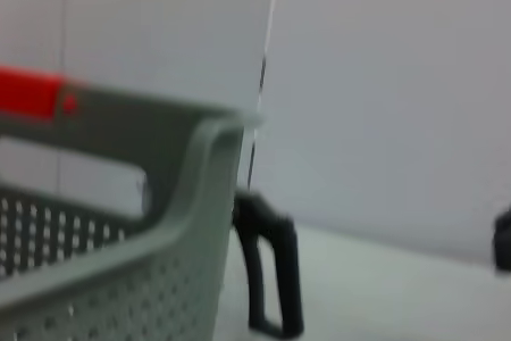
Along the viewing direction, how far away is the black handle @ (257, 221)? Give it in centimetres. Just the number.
47
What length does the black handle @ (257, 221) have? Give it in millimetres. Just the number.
104
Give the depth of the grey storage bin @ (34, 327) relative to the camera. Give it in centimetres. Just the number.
19
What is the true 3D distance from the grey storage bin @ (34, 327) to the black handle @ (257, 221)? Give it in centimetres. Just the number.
30
